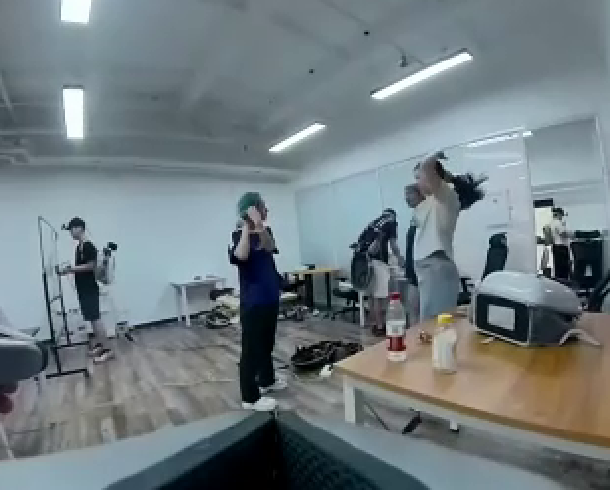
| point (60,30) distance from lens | 221.2 centimeters |
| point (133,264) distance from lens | 454.5 centimeters |
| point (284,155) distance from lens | 631.7 centimeters |
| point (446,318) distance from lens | 82.3 centimeters |
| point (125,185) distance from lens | 455.2 centimeters |
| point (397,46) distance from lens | 341.4 centimeters |
